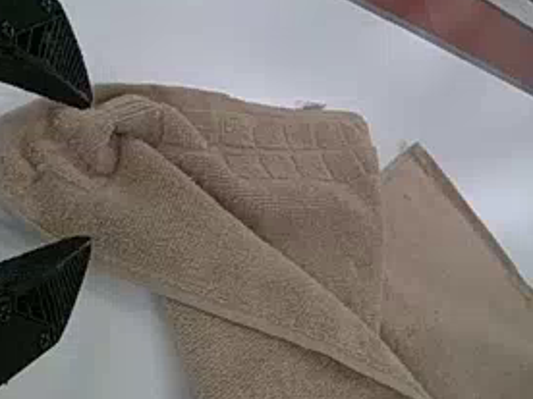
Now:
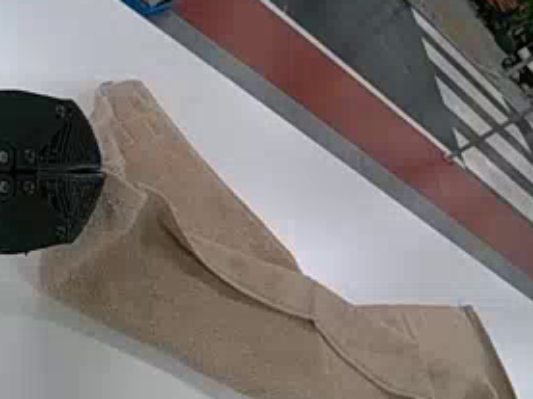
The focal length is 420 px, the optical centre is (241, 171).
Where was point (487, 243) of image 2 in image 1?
[484, 61]
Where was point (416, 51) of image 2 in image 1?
out of view
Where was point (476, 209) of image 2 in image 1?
[468, 25]
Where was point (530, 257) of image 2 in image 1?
[530, 66]
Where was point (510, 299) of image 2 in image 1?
[510, 100]
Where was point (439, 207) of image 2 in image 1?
[426, 31]
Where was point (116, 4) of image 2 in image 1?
out of view
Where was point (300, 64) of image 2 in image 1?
out of view
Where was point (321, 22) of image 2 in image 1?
out of view
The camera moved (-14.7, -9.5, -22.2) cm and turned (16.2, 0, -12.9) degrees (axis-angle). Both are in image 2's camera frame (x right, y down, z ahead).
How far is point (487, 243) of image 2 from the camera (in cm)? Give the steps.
Match in image 1: (484, 61)
Lens distortion: small
Corrected for the turn = (484, 61) rotated by (-16.2, 0, 12.9) degrees = (485, 237)
Parallax in y = 237 - 243 = -6 px, too small to triangulate
Depth ≈ 302.2 cm
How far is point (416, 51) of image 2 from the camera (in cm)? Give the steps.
Match in image 1: out of view, so can't triangulate
Depth ≈ 477.5 cm
